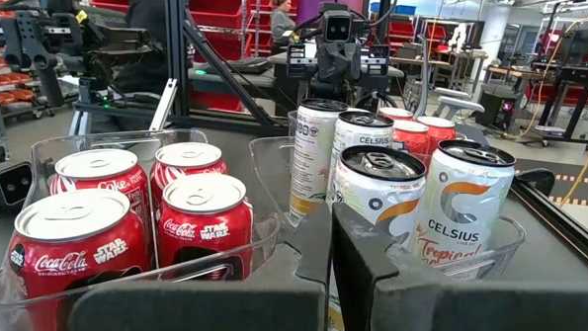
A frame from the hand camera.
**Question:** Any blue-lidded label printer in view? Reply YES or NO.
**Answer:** NO.

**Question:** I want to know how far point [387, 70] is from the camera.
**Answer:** Roughly 56.6 centimetres.

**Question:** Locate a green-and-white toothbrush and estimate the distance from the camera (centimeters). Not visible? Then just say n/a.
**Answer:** n/a

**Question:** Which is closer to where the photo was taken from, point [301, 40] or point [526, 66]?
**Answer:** Point [301, 40].

